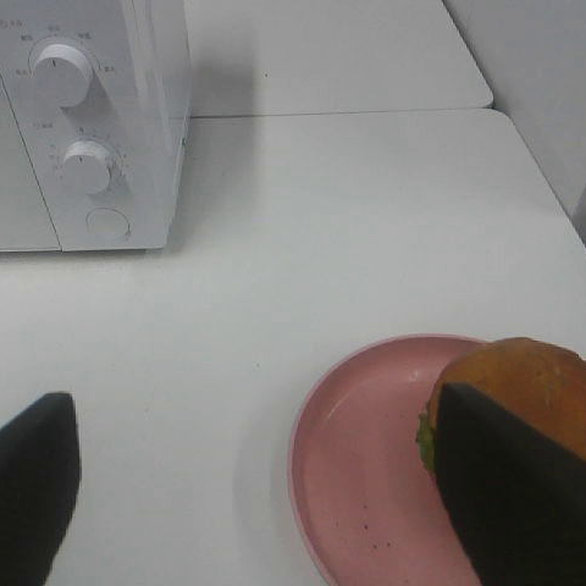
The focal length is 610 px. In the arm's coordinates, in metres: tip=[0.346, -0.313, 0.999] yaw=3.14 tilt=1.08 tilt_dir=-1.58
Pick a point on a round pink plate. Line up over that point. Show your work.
Round pink plate: pixel (361, 476)
Where the gripper would land: below the picture
Gap right in the picture ≈ 0.079 m
Gap up in the picture ≈ 0.096 m
Picture right, in the arm's axes = (cos(yaw), sin(yaw)) = (cos(3.14), sin(3.14)) = (-1.000, 0.002)
Picture up, in the arm's axes = (-sin(yaw), cos(yaw)) = (-0.002, -1.000)
Move = gap right × picture right + gap up × picture up = 0.079 × (-1.000, 0.002) + 0.096 × (-0.002, -1.000) = (-0.079, -0.096) m
New position = tip + move = (0.346, -0.313) + (-0.079, -0.096) = (0.267, -0.409) m
Length of the move = √((-0.079)² + (-0.096)²) = 0.124 m
Lined up already (within 0.02 m)? 0.124 ≥ 0.02, so no
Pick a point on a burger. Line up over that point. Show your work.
Burger: pixel (546, 397)
Where the gripper would land: below the picture
Gap right in the picture ≈ 0.147 m
Gap up in the picture ≈ 0.090 m
Picture right, in the arm's axes = (cos(yaw), sin(yaw)) = (cos(3.14), sin(3.14)) = (-1.000, 0.002)
Picture up, in the arm's axes = (-sin(yaw), cos(yaw)) = (-0.002, -1.000)
Move = gap right × picture right + gap up × picture up = 0.147 × (-1.000, 0.002) + 0.090 × (-0.002, -1.000) = (-0.147, -0.090) m
New position = tip + move = (0.346, -0.313) + (-0.147, -0.090) = (0.199, -0.403) m
Length of the move = √((-0.147)² + (-0.090)²) = 0.172 m
Lined up already (within 0.02 m)? 0.172 ≥ 0.02, so no
